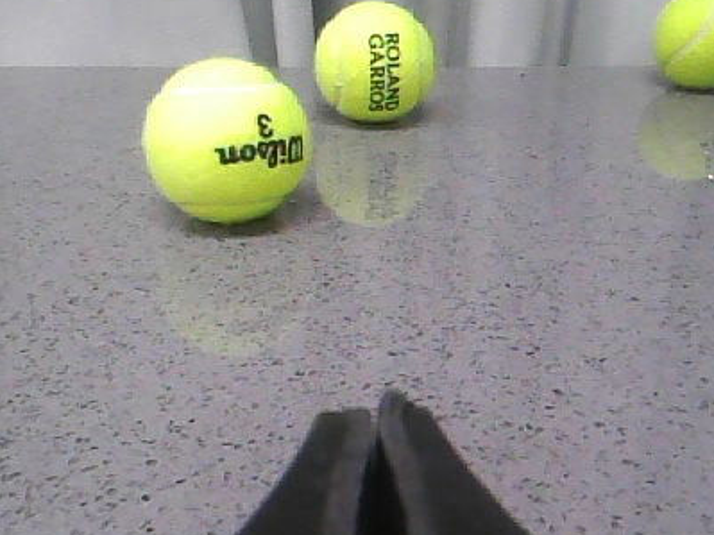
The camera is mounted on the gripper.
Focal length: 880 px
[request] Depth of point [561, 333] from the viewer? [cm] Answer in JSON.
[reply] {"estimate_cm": 29.5}
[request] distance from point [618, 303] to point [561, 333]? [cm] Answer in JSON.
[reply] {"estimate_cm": 3.3}
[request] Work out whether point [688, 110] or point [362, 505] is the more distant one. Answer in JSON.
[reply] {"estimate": "point [688, 110]"}
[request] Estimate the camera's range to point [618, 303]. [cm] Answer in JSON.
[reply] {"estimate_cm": 31.4}
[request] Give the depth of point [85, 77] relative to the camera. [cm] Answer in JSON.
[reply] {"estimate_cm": 59.7}
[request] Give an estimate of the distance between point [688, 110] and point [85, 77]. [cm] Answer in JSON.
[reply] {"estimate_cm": 39.2}
